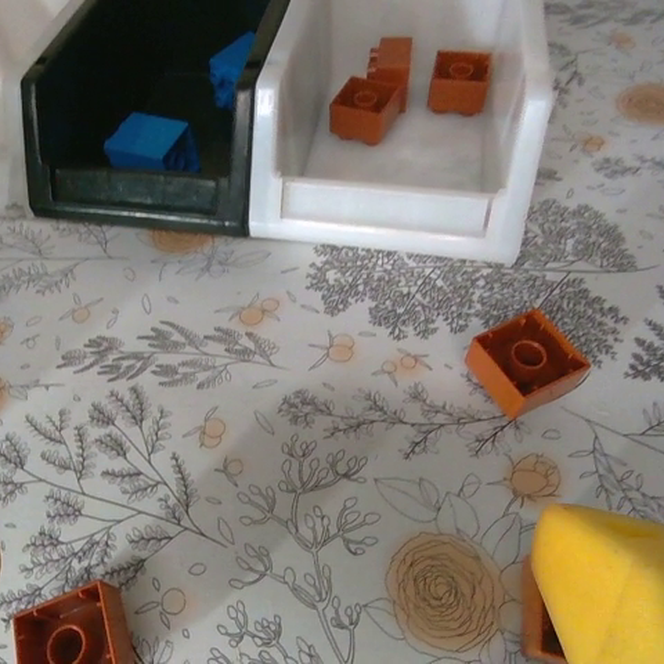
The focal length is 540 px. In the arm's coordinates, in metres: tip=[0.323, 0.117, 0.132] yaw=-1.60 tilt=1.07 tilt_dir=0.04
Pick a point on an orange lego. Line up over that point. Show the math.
Orange lego: pixel (534, 630)
Going straight down, the gripper lands at: (311, 630)
Error right in the image ≈ 0.070 m
Error up in the image ≈ -0.004 m
Image right, in the arm's axes = (cos(yaw), sin(yaw)) = (cos(-1.60), sin(-1.60)) = (-0.029, -1.000)
Image up, in the arm's axes = (-sin(yaw), cos(yaw)) = (1.000, -0.029)
Move = error right · image right + error up · image up = 0.070 · (-0.029, -1.000) + (-0.004) · (1.000, -0.029) = (-0.006, -0.070) m
Target = tip + move = (0.323, 0.117) + (-0.006, -0.070) = (0.317, 0.047) m
Distance to move = √((-0.006)² + (-0.070)²) = 0.070 m
Lined up already (within 0.02 m)? 0.070 ≥ 0.02, so no
